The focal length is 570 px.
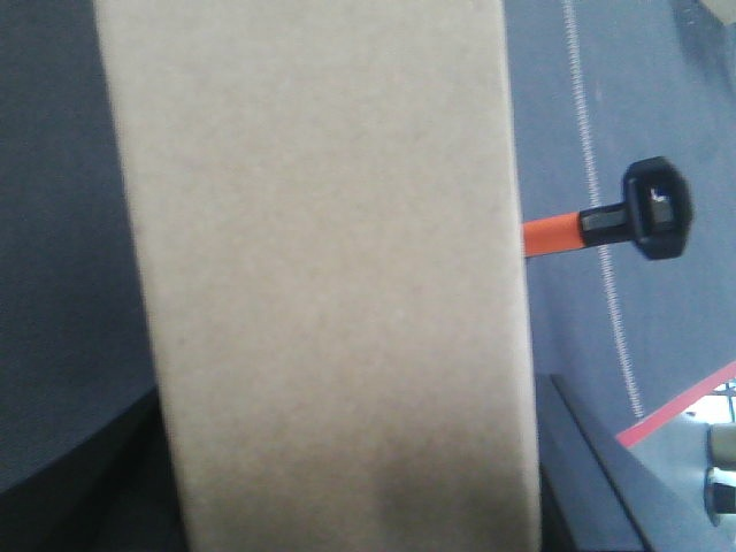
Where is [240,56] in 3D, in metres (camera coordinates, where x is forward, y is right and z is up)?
(0.066, -0.013, 0.022)

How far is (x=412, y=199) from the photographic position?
0.219ft

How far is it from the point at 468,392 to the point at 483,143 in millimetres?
30

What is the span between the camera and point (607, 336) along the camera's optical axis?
1.889 ft

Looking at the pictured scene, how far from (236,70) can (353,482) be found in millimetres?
51

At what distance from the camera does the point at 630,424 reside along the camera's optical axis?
58.6 cm

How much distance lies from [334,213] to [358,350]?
0.055 ft

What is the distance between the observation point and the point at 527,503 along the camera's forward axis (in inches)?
2.68

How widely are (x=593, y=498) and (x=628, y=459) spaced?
1.0 centimetres

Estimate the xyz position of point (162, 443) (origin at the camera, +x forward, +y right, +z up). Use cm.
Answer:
(8.6, -2.9, -2.9)

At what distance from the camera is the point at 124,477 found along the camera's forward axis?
7.6cm

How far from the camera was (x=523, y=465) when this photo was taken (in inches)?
2.67

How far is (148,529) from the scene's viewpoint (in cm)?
7.1

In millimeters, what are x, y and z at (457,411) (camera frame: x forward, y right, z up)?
(68, 12, -19)

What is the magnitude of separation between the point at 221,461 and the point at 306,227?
0.098ft

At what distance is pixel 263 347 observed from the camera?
0.068 meters

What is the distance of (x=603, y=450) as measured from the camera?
7.5cm

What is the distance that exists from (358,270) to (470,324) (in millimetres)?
15
